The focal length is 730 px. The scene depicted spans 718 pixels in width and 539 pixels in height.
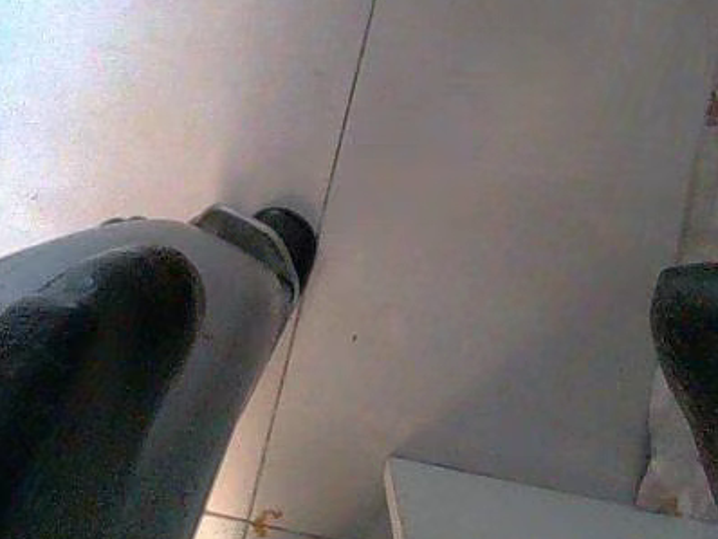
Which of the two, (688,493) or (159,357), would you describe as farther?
(688,493)

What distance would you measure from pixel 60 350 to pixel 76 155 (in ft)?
1.82

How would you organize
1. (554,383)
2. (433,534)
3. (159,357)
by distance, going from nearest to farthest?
(159,357) → (433,534) → (554,383)

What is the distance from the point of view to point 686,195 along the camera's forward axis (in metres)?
0.61

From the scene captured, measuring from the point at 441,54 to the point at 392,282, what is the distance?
0.19 meters

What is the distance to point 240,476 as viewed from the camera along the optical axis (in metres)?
0.64

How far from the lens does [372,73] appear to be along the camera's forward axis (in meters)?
0.58

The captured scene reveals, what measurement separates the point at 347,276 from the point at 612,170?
237 millimetres

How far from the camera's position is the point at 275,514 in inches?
25.24

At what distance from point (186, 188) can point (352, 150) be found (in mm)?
138

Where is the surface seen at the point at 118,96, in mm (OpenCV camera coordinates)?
(-192, -138, 574)

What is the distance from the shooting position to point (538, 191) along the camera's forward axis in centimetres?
60.1

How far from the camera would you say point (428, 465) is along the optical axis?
63.3cm

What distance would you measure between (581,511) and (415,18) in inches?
16.68

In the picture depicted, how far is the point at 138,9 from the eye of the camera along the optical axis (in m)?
0.56

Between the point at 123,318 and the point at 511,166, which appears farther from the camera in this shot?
the point at 511,166

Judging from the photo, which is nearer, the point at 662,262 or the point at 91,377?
the point at 91,377

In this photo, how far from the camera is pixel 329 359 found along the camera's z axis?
619 mm

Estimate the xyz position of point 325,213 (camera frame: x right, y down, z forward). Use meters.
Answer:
(-0.027, -0.046, 0.597)

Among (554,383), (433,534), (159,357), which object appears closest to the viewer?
(159,357)

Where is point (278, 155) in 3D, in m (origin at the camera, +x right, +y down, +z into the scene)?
(-0.065, -0.092, 0.587)

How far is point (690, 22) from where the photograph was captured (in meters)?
0.58

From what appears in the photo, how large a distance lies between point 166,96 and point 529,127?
0.29 metres
